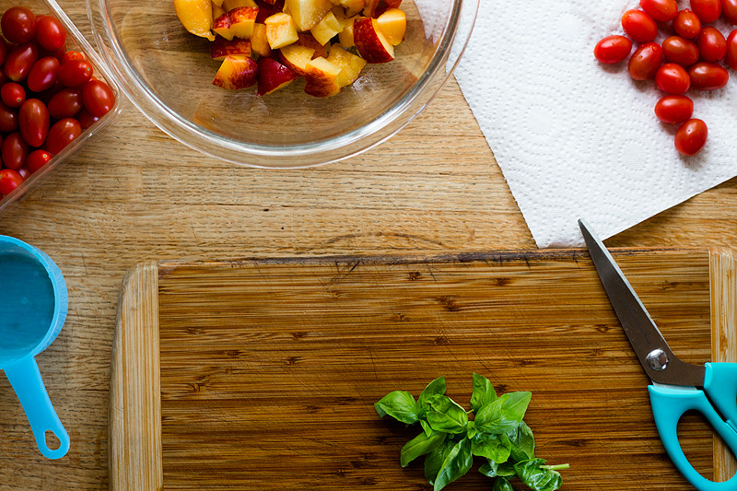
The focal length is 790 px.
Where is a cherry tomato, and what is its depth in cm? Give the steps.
Position in the image: (34, 122)
Edge pixels: (32, 99), (35, 146)
Apparent span = sqrt((35 - 32)^2 + (146 - 99)^2) = 47 px
True span ≈ 2.6 cm
Distance = focal length * true span / apparent span = 790 * 2.6 / 47 = 43.7 cm
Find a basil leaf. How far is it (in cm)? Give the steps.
Position in the image: (503, 413)
Edge pixels: (477, 427), (532, 396)
Apparent span = sqrt((532 - 477)^2 + (427 - 396)^2) = 63 px
True span ≈ 3.3 cm
Distance = focal length * true span / apparent span = 790 * 3.3 / 63 = 41.4 cm
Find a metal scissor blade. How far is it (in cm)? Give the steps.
Position in the image: (639, 321)
Edge pixels: (579, 220), (680, 384)
Apparent span = sqrt((680 - 579)^2 + (384 - 220)^2) = 193 px
True span ≈ 10.9 cm
Distance = focal length * true span / apparent span = 790 * 10.9 / 193 = 44.6 cm
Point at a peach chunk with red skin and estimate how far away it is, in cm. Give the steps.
Position in the image: (237, 73)
Edge pixels: (213, 80), (257, 66)
Apparent span = sqrt((257 - 213)^2 + (80 - 66)^2) = 46 px
True span ≈ 2.4 cm
Distance = focal length * true span / apparent span = 790 * 2.4 / 46 = 41.2 cm
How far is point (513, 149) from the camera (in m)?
0.468
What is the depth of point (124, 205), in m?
0.461
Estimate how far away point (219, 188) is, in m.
0.460
